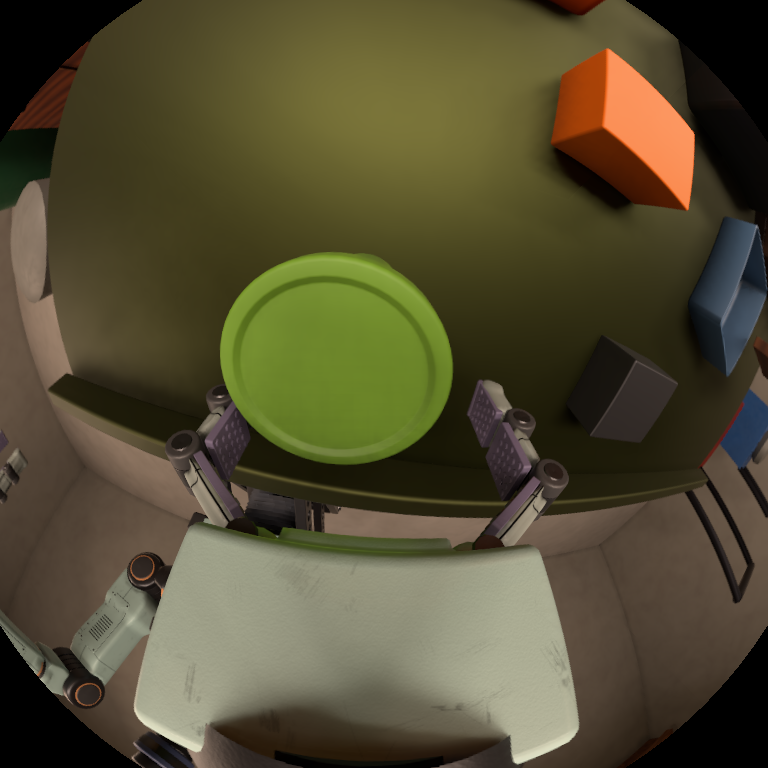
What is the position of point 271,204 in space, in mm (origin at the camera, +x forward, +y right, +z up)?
(143, -75, 119)

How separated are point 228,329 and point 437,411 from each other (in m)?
0.066

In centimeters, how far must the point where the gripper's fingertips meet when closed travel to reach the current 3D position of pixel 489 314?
10.8

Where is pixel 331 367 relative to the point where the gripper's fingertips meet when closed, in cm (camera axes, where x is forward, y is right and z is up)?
(-6.5, -0.9, 0.7)

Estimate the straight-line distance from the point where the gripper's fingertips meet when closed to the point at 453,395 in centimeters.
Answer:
10.6

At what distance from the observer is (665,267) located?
0.145 m

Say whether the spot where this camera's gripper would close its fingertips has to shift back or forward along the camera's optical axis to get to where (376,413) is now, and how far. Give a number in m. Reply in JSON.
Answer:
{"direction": "back", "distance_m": 0.056}

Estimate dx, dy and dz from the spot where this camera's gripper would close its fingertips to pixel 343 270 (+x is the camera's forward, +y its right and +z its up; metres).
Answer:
(-0.080, -0.004, 0.028)

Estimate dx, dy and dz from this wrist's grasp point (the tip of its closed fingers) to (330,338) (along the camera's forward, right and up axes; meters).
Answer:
(-0.069, -0.009, 0.014)

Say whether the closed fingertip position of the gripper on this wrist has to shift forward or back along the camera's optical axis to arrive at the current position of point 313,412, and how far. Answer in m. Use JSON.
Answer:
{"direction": "back", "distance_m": 0.056}

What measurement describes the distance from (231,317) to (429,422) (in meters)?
0.066

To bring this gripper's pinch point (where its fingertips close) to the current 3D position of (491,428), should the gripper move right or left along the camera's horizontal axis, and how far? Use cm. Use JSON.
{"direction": "right", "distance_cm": 5.5}

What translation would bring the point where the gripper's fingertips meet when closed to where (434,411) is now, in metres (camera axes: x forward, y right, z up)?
(-0.059, 0.021, -0.006)

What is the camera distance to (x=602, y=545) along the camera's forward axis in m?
2.429

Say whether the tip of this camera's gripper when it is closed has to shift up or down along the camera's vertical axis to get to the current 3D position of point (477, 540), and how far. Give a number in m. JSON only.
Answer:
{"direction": "down", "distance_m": 0.033}

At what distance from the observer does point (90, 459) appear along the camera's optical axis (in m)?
1.658

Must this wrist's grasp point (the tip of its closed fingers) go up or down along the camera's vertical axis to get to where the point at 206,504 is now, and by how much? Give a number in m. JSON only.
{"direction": "down", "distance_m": 0.035}

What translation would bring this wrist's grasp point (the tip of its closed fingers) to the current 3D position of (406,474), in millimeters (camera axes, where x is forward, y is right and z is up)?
(106, 27, -83)

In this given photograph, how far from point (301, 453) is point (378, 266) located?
6.7 centimetres

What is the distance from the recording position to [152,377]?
0.708ft
